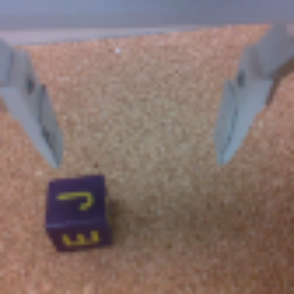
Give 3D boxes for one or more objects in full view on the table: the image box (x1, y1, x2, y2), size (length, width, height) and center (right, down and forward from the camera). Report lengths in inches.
- purple letter cube: [46, 175, 112, 252], [1.4, 1.4, 1.4], [-1.6, 1.7, 9.3] in

